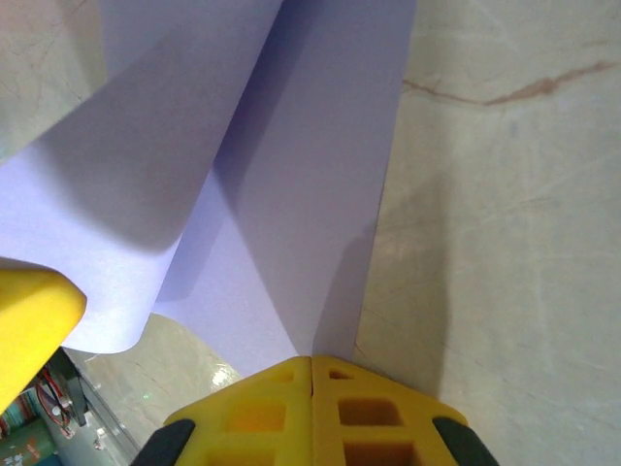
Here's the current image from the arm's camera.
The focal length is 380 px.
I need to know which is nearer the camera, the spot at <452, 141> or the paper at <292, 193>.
the spot at <452, 141>
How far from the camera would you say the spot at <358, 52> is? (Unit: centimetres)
6.0 centimetres
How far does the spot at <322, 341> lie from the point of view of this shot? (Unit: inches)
3.5 inches
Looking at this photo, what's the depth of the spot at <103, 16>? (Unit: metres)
0.111 metres
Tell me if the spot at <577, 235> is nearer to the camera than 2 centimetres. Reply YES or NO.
NO
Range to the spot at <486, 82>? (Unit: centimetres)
4.9 centimetres
